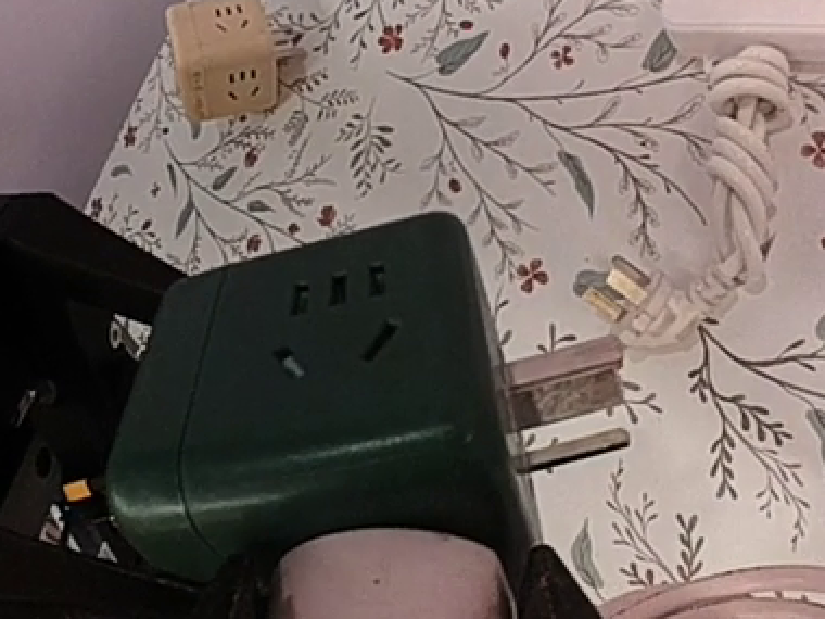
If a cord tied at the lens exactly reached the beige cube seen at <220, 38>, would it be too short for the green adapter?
No.
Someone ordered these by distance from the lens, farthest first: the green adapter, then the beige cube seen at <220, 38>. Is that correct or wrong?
Wrong.
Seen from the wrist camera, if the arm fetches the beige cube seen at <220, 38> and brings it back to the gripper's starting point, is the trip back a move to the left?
No.
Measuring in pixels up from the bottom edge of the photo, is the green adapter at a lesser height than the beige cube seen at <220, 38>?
Yes.
